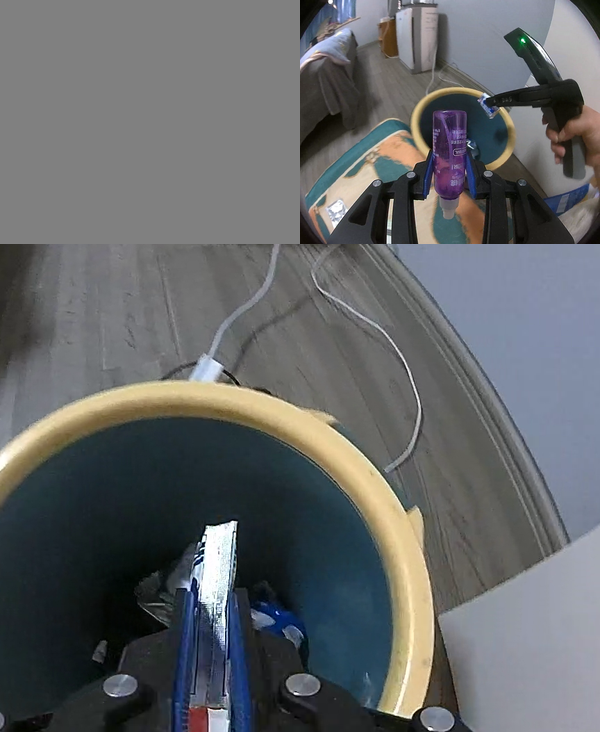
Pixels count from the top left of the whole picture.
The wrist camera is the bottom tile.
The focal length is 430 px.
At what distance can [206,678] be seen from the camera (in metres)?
0.108

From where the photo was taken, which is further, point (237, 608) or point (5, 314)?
point (5, 314)

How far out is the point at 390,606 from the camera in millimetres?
202

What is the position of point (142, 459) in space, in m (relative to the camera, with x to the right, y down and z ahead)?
(-0.097, -0.018, 0.252)

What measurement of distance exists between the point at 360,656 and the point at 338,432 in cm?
12.5

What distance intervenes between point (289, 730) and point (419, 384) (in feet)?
1.934

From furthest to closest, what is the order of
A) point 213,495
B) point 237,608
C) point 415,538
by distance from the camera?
point 213,495 > point 415,538 > point 237,608

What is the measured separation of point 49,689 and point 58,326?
61.3 cm

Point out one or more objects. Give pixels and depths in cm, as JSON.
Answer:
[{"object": "yellow-rimmed teal bin", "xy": [414, 574], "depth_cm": 19.7}, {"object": "flat blue-and-white wrapper", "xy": [217, 574], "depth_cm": 12.2}]

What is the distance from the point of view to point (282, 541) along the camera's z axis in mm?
319

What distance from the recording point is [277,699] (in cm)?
7.7

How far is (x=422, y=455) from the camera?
546 mm

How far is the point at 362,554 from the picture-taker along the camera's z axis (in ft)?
0.748

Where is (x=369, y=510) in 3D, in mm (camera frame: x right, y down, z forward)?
(35, 11, 214)

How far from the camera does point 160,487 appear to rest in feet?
0.908

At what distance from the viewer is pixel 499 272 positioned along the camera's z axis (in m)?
0.434

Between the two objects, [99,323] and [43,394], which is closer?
[43,394]

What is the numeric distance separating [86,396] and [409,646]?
54.6 centimetres
